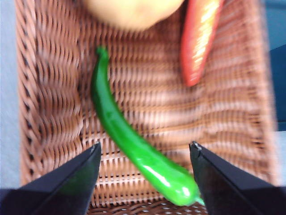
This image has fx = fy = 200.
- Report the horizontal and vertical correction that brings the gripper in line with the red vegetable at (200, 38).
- right 5.2 centimetres, up 6.6 centimetres
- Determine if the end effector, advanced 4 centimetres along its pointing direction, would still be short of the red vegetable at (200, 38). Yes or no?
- yes
